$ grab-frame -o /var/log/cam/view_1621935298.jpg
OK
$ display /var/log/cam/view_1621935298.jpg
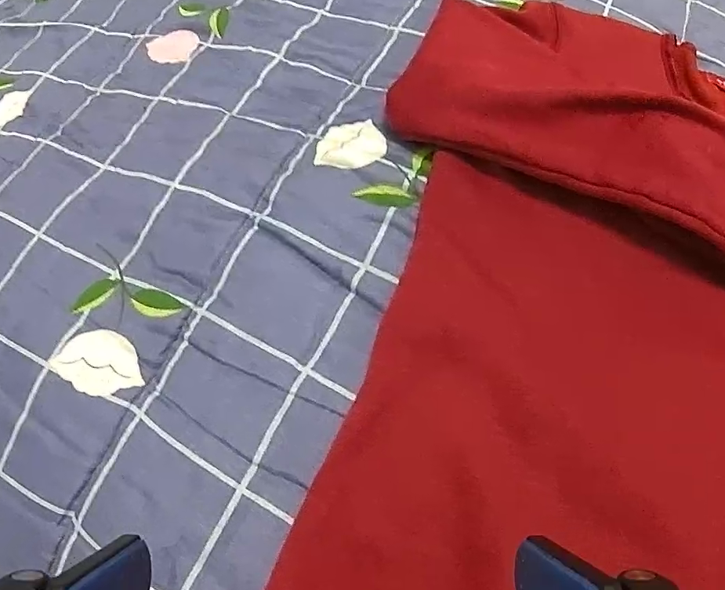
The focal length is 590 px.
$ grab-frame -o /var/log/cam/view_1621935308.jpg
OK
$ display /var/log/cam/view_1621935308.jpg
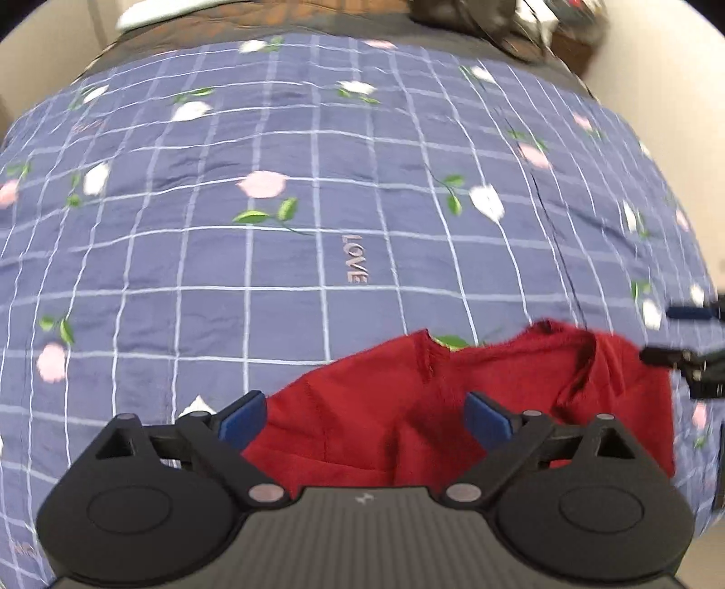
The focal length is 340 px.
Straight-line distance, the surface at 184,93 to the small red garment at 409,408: 0.526 meters.
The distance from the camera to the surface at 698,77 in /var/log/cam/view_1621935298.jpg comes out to 0.370 meters.
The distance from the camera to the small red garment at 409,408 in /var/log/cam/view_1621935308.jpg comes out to 0.250 meters.
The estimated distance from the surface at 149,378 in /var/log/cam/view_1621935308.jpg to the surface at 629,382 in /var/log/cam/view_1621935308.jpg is 0.482 meters.
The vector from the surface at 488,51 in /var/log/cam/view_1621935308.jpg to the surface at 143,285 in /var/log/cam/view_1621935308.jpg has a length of 0.896 meters.
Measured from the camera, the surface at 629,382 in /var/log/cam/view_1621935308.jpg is 0.279 meters away.
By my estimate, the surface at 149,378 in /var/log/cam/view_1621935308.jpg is 0.249 meters from the camera.
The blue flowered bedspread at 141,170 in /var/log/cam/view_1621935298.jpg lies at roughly 0.362 meters from the camera.
